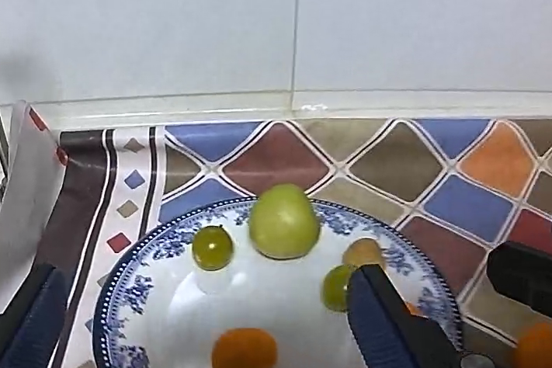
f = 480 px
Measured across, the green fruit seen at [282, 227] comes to 4 centimetres.
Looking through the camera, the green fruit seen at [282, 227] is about 29 centimetres away.
